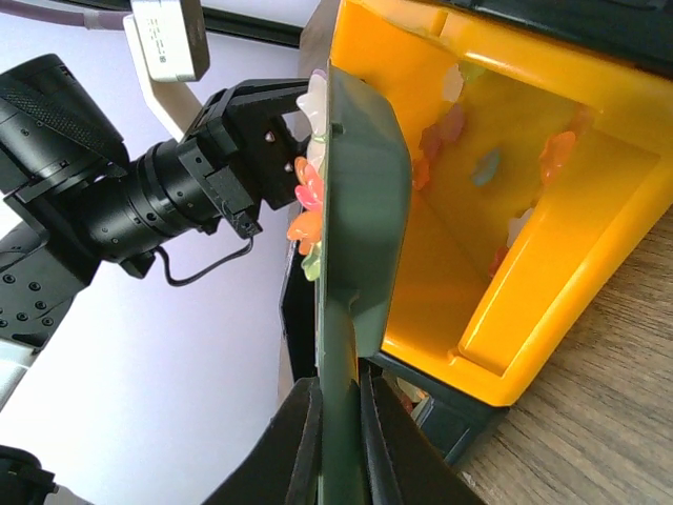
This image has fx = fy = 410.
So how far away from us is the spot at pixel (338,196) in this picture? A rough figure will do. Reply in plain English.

It's 105 mm away.

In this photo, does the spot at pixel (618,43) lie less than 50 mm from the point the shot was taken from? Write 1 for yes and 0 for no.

0

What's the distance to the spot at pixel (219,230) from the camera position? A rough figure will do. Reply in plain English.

I'd estimate 738 mm.

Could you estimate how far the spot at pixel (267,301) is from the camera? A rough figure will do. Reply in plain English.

That's 782 mm.

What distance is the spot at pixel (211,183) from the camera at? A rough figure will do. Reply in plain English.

Maybe 219 mm.

